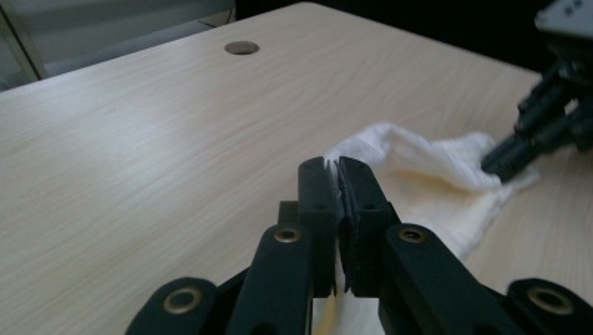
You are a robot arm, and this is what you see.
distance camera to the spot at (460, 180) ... 257 mm
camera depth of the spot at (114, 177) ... 264 mm
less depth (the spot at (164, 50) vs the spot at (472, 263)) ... the spot at (472, 263)
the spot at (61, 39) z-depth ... 1240 mm
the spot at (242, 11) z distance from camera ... 1295 mm
